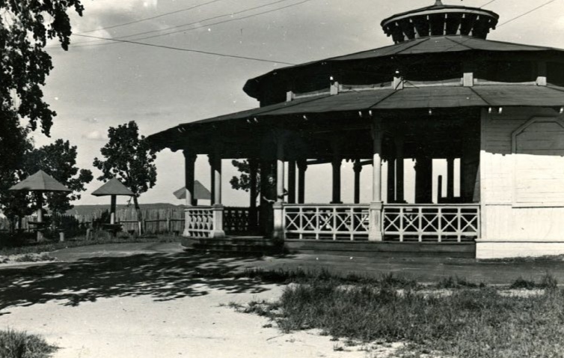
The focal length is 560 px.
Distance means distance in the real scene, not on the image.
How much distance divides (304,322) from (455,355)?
207 cm

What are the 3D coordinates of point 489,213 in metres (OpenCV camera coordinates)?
(5.51, 0.90, 14.87)

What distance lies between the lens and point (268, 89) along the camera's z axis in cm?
2071

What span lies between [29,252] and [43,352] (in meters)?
15.3

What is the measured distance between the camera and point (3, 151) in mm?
8982

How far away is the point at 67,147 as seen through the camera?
43185mm

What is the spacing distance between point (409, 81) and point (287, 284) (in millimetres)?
9197

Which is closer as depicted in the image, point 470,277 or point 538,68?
point 470,277

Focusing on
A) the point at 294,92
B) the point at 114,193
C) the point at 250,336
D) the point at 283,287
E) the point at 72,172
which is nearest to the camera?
the point at 250,336

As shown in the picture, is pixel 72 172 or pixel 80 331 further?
pixel 72 172

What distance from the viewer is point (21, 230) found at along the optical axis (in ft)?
102

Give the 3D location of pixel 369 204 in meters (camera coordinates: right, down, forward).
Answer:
(2.40, 0.70, 15.23)

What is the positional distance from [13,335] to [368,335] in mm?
3890

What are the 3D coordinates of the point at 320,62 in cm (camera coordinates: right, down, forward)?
(122, -368, 1763)

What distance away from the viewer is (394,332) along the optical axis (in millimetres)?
6401

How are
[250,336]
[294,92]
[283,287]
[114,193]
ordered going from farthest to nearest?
1. [114,193]
2. [294,92]
3. [283,287]
4. [250,336]

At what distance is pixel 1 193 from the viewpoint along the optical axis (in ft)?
123

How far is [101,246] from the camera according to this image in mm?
20910

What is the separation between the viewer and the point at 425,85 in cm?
1698

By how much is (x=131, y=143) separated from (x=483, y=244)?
112 feet

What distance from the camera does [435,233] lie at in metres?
14.4

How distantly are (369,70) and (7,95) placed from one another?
11734 mm

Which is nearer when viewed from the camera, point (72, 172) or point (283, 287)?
point (283, 287)
